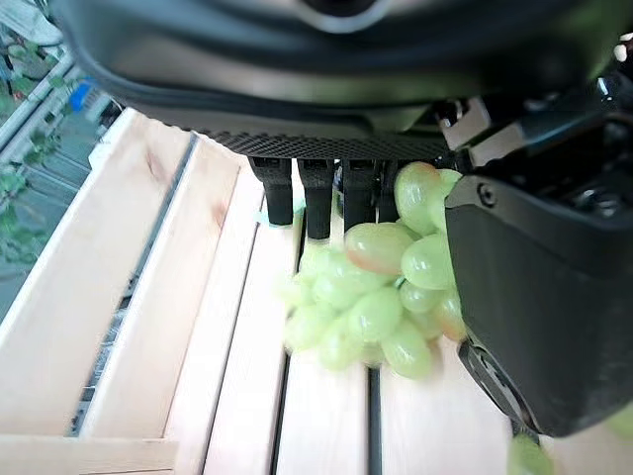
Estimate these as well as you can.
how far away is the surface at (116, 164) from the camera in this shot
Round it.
28 centimetres
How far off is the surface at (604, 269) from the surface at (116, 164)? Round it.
34 centimetres
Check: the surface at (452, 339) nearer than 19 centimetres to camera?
yes
